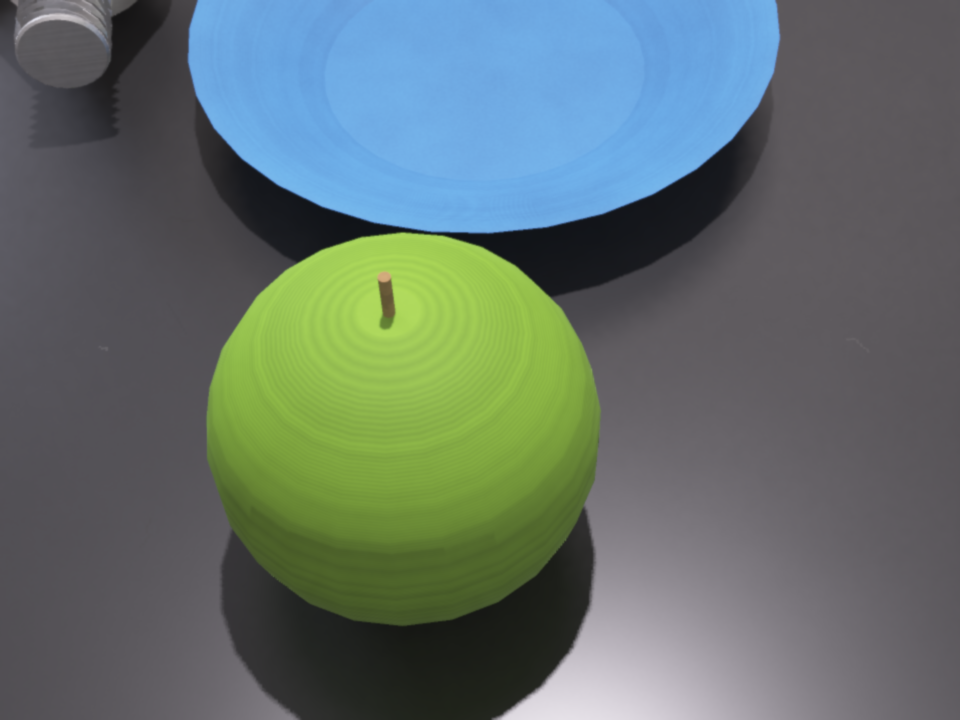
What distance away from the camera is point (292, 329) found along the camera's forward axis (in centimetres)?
26.2

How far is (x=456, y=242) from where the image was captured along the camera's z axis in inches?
11.20

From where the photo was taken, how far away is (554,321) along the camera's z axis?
274 mm

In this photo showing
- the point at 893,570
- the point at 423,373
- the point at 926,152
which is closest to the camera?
the point at 423,373

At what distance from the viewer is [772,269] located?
1.186 ft

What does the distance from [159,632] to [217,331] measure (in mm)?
84

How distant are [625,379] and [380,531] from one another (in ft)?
0.35

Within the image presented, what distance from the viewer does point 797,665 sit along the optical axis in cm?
29.4

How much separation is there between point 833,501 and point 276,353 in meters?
0.14

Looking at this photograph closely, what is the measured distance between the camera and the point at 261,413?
259 mm

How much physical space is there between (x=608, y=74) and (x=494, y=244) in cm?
7.0

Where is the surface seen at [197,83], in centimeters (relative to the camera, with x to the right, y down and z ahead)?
(-7.7, -7.6, 38.0)

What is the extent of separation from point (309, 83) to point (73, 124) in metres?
0.07

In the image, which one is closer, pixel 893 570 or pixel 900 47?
pixel 893 570

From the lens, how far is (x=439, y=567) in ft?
0.85

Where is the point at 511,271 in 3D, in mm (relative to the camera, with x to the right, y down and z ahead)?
(6, -18, 280)

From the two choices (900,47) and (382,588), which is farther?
(900,47)

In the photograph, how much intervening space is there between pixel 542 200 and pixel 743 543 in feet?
0.34

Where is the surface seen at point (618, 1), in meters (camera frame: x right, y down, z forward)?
(0.042, -0.109, 0.422)

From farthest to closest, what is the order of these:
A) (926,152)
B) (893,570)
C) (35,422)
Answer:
1. (926,152)
2. (35,422)
3. (893,570)

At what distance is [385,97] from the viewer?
1.316 feet

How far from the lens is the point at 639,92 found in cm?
39.9

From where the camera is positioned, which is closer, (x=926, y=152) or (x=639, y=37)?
(x=926, y=152)
